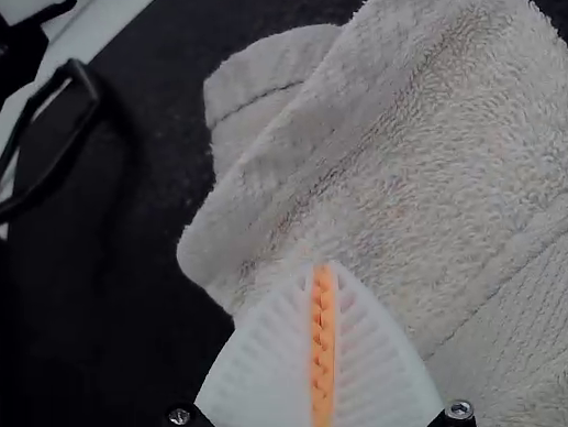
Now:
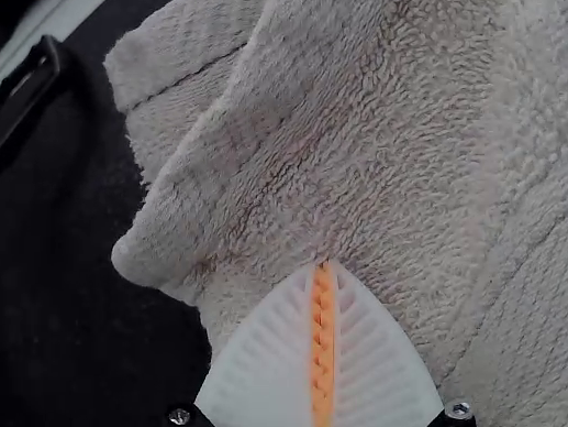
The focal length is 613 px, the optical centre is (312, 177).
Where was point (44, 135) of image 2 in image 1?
[83, 159]
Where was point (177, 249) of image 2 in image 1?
[257, 270]
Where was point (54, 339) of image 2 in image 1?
[123, 348]
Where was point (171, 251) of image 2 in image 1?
[252, 272]
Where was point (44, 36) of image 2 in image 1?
[71, 59]
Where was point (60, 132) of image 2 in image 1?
[101, 156]
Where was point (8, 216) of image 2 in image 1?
[54, 235]
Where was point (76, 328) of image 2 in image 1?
[146, 337]
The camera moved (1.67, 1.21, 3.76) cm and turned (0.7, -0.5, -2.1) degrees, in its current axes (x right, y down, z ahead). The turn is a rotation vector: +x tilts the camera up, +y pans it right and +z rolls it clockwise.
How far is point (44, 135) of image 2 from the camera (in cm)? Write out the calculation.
Same point in image 1: (83, 159)
Lens distortion: too large to triangulate
Depth ≈ 33.0 cm
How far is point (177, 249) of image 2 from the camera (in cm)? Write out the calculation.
Same point in image 1: (257, 270)
Lens distortion: small
Without the rotation = (257, 270) rotated by (-0.7, 0.5, 2.1) degrees = (259, 276)
Parallax in x = 259 − 177 = 82 px
Pixels from centre = 259 − 312 = -53 px
Depth = (focal length × move right − pixels from centre × move ahead) / parallax = (613 × 1.67 − (-53) × 3.76) / 82 = (1023.71 − (-199.28)) / 82 = 1222.99 / 82 = 14.9 cm
